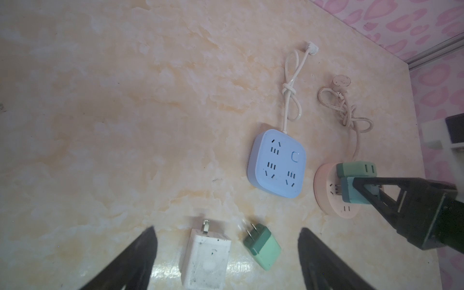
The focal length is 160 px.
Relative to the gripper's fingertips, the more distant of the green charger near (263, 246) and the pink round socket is the pink round socket.
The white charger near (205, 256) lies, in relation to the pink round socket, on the left side of it in the image.
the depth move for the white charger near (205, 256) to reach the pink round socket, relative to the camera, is farther
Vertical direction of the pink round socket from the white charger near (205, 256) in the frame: up
